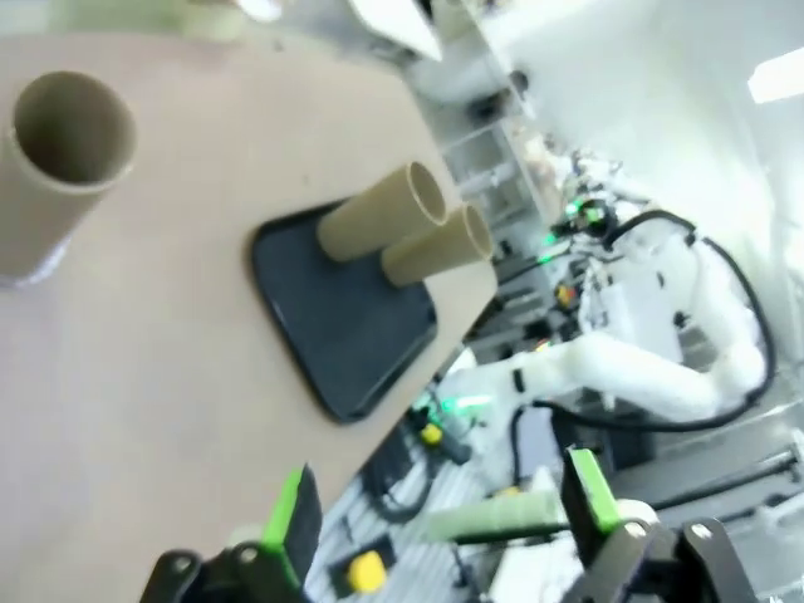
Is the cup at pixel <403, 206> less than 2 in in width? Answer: No.
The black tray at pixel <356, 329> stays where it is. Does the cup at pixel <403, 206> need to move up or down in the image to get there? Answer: down
